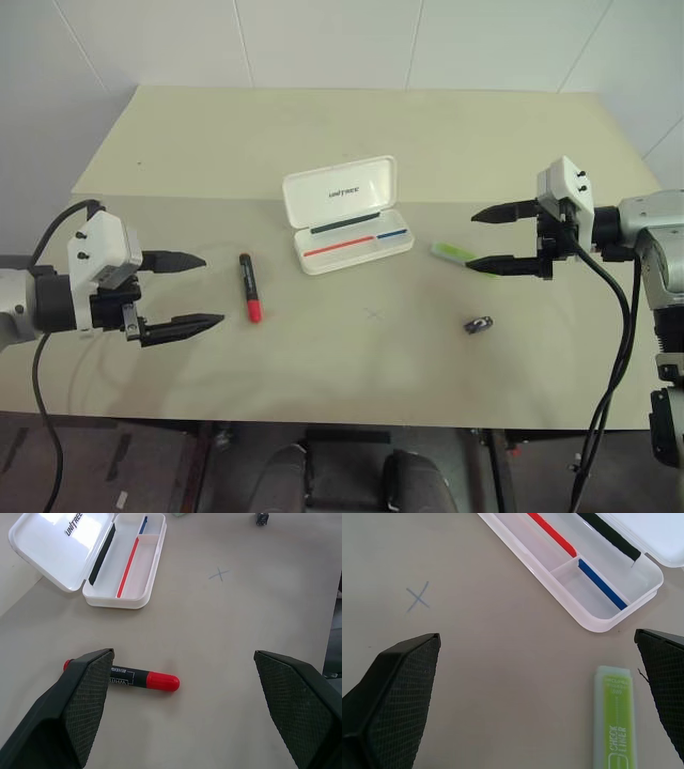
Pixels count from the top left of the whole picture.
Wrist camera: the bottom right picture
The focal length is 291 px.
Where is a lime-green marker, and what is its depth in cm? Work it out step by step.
Location: (616, 737)
Opposite edges: (594, 729), (633, 729)
Apparent size = 633 − 594 = 39 px
Physical size ≈ 2.4 cm
Depth = focal length × physical size / apparent size = 291 × 2.4 / 39 = 17.9 cm
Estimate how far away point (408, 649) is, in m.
0.078
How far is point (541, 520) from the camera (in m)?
0.284
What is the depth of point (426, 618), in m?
0.225
